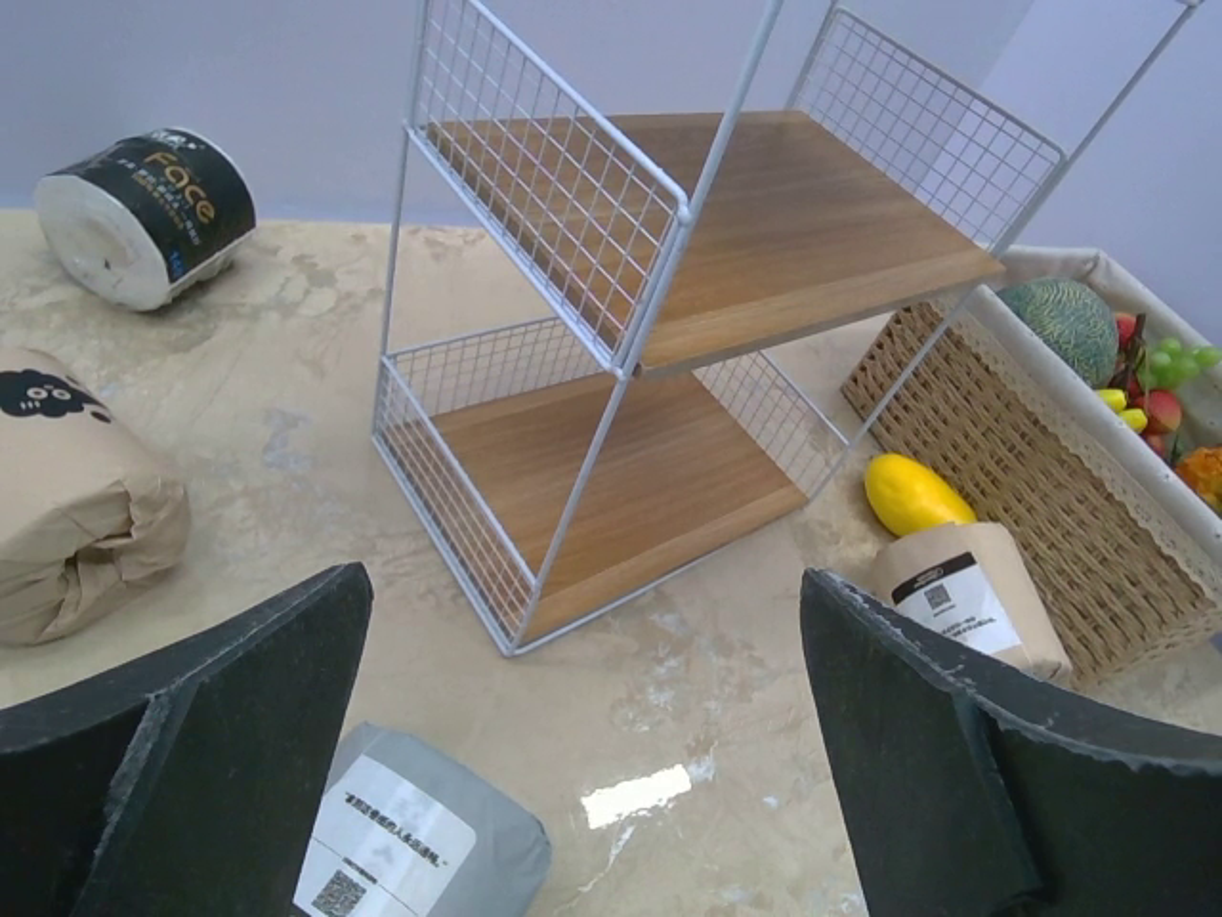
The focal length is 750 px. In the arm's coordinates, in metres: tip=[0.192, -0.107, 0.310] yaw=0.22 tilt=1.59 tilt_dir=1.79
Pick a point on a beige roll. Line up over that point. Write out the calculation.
Beige roll: at (96, 516)
Spot straight below the gripper: (448, 866)
Offset right in the image ≈ -0.187 m
Offset up in the image ≈ 0.141 m
Image right, in the arm's axes = (cos(yaw), sin(yaw)) = (cos(0.22), sin(0.22)) = (0.976, 0.218)
Image up, in the arm's axes = (-sin(yaw), cos(yaw)) = (-0.218, 0.976)
Move = offset right · image right + offset up · image up = -0.187 · (0.976, 0.218) + 0.141 · (-0.218, 0.976) = (-0.213, 0.097) m
New position = tip + move = (0.192, -0.107) + (-0.213, 0.097) = (-0.021, -0.010) m
Length of the move = √((-0.213)² + 0.097²) = 0.234 m
Lined up before moving (within 0.02 m)? 0.234 ≥ 0.02, so no
